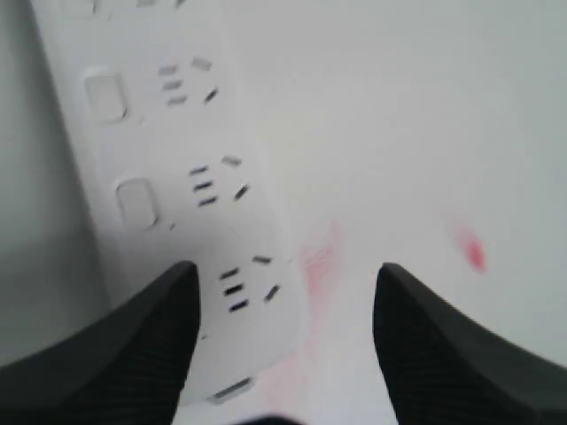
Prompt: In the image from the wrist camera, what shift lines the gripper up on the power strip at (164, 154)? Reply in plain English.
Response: The horizontal and vertical correction to target the power strip is 4.7 cm to the left and 3.0 cm up.

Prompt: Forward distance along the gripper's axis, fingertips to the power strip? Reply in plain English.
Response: Moving straight along its axis, the tool tip reaches the level of the power strip after 6.5 cm.

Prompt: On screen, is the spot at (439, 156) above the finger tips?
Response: Yes.

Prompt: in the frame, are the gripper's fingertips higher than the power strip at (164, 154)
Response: No.

